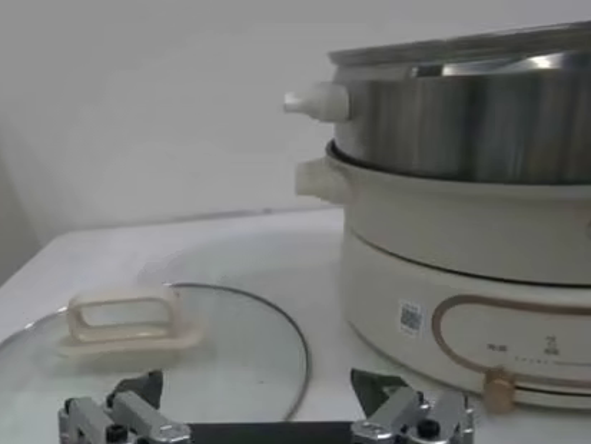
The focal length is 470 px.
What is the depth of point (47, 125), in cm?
69.8
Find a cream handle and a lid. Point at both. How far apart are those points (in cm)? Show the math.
Cream handle: at (90, 334), depth ≈ 37.3 cm
Lid: at (231, 361), depth ≈ 37.9 cm
Difference in the image plane ≈ 11.4 cm
Depth difference = 37.9 - 37.3 = 0.6 cm
Total distance = sqrt(difference in the image plane^2 + depth difference^2) = sqrt(11.4^2 + 0.6^2) = 11.4 cm
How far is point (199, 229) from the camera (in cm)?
69.0
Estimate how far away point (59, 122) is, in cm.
69.5
